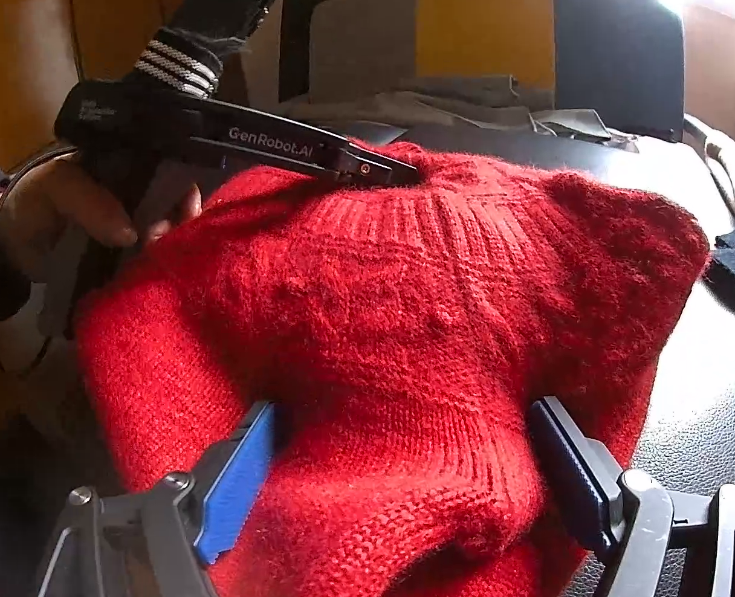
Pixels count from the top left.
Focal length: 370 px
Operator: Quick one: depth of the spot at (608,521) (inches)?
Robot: Depth: 2.2 inches.
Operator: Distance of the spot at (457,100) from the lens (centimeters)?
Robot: 78.2 centimeters or so.
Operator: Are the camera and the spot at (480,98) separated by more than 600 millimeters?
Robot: Yep.
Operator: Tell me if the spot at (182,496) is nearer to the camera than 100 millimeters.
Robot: Yep.
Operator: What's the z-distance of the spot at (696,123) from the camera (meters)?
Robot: Depth: 0.553 meters.
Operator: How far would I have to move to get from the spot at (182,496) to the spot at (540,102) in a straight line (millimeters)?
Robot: Straight line: 997 millimeters.
